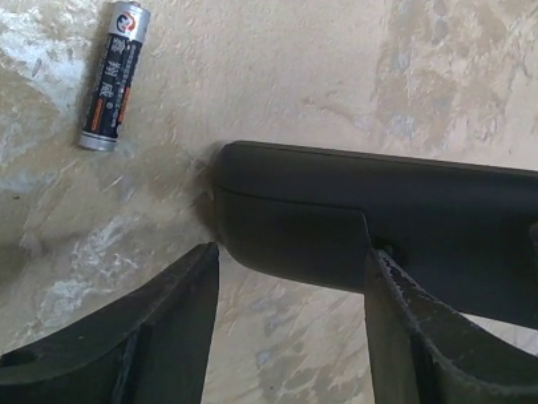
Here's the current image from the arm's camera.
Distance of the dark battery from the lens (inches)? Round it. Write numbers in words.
Six inches
